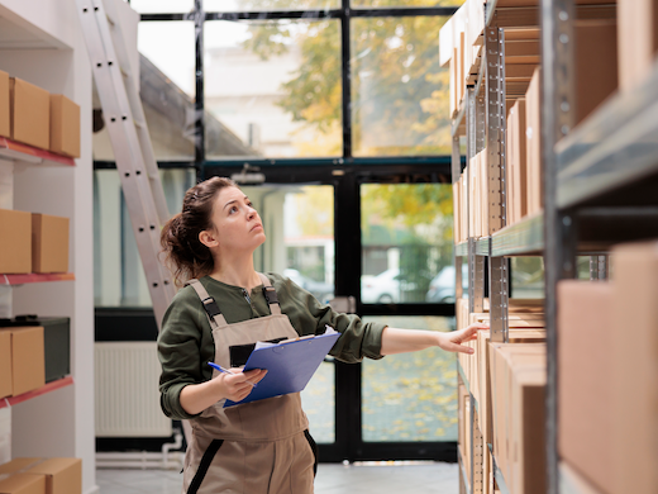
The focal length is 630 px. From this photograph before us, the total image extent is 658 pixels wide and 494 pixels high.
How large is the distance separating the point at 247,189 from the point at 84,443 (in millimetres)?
2039

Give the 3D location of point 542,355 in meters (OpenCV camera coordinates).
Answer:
(0.43, 0.22, 1.27)

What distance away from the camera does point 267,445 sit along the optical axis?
5.99 ft

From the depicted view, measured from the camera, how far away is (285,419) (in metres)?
1.88

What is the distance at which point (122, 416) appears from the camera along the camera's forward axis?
14.7 feet

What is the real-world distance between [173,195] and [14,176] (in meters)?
1.31

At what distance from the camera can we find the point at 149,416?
448cm

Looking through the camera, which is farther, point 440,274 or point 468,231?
point 440,274

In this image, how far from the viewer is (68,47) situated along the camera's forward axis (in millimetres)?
3465

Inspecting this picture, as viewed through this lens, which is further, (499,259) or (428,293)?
(428,293)

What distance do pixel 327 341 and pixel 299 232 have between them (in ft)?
9.59

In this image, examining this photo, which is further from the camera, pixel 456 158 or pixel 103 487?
pixel 103 487

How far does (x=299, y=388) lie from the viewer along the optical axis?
1894mm

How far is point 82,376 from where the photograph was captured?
11.6 ft

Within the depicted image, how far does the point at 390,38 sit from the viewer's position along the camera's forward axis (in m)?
4.56

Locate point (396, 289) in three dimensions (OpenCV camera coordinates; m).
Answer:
(0.49, 0.31, 4.57)

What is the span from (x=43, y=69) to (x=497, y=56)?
278 cm

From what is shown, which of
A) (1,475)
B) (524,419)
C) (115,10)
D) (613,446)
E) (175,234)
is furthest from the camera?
(115,10)

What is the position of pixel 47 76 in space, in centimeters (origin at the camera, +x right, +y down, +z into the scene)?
(-156, -94, 349)

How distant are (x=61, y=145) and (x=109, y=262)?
1.78m

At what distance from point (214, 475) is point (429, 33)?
3.66m

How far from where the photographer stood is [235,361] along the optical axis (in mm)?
1853

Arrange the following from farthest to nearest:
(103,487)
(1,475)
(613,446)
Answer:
1. (103,487)
2. (1,475)
3. (613,446)
